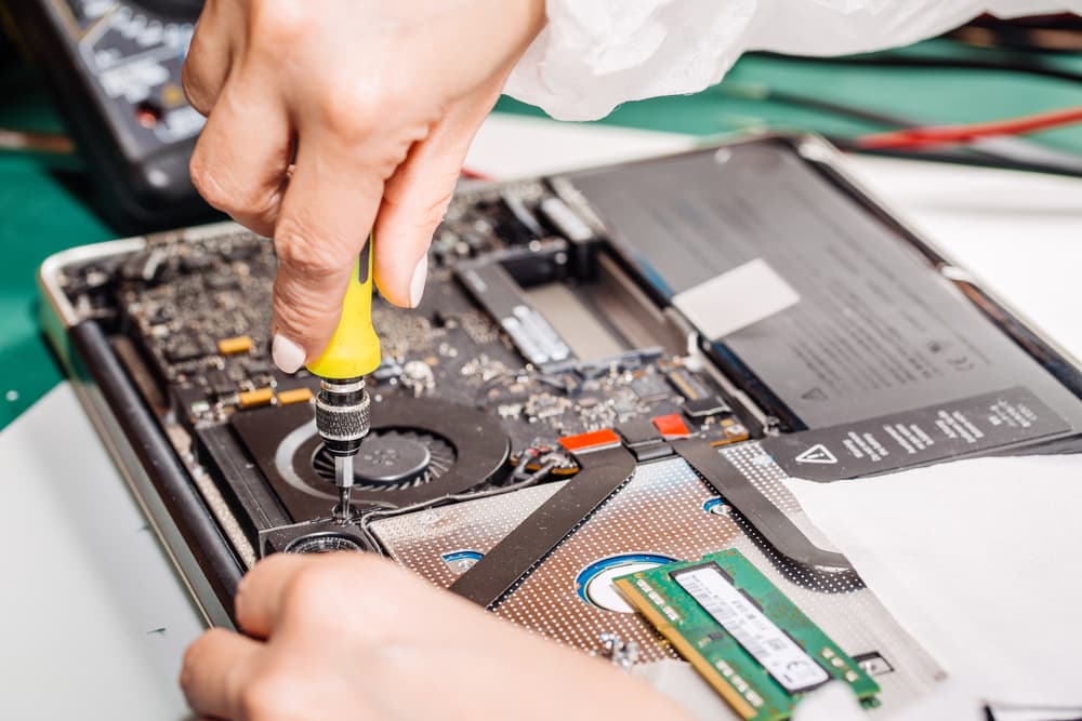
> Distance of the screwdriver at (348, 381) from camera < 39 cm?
No
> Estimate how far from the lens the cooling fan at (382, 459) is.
The cooling fan at (382, 459) sits about 60.6 cm away.
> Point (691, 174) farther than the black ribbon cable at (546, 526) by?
About 20.7 cm.
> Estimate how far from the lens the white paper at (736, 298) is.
The depth is 68.9 cm.
